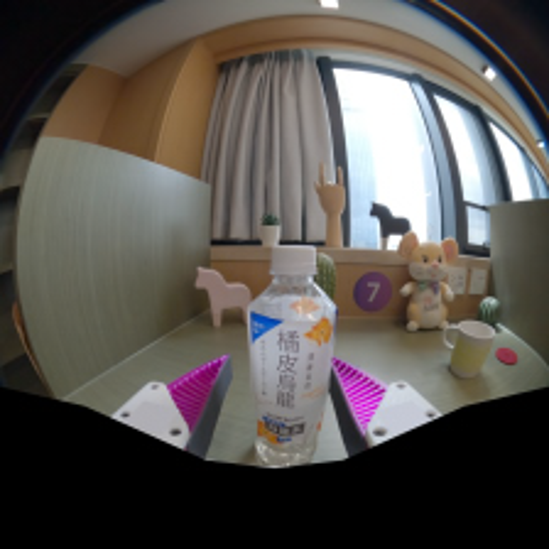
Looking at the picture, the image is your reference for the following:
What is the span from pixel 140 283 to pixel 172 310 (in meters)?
0.14

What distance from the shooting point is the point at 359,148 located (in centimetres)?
106.3

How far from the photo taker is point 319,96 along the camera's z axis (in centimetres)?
83.1

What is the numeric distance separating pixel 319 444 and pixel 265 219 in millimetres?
578

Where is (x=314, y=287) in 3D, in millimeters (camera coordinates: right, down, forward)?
(27, 10, 143)

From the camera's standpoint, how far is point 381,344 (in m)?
0.42

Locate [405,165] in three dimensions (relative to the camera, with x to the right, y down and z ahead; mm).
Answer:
(812, -674, 1020)

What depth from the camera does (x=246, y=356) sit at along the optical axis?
0.40 meters

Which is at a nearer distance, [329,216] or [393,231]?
[393,231]

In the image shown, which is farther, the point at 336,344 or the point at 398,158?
the point at 398,158

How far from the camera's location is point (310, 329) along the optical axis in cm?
12.5

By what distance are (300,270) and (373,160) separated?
1.28 meters

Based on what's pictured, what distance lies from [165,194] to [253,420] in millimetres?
479

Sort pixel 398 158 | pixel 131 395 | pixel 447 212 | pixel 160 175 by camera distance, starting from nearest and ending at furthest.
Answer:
pixel 131 395, pixel 160 175, pixel 447 212, pixel 398 158

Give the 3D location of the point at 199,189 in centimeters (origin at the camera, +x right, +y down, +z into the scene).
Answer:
(-22.0, -24.5, 56.6)

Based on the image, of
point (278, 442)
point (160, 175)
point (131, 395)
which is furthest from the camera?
point (160, 175)

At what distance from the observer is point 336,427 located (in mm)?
208

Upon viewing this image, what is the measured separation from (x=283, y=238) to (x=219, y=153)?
0.53 m

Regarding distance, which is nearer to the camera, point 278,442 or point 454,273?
point 278,442

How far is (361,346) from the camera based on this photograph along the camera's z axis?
0.42m

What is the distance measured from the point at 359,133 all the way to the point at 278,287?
1.36 meters

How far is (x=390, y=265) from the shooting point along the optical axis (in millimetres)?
543

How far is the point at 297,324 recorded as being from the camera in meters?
0.12
